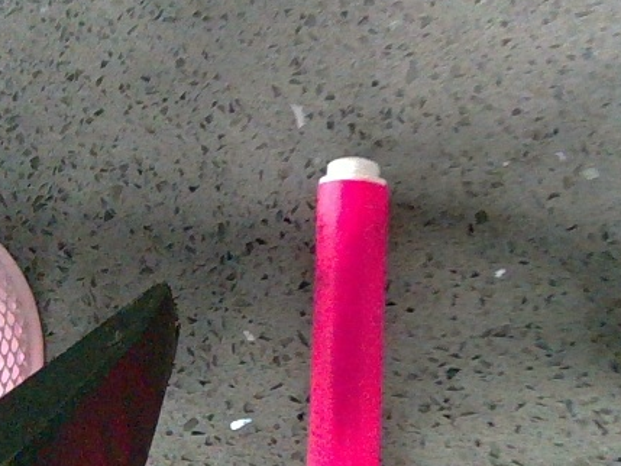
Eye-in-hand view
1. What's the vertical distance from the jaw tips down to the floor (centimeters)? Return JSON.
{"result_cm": 3.4}
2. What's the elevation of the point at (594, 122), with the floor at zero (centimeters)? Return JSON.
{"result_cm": 0.0}
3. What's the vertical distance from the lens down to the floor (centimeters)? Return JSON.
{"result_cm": 13.7}
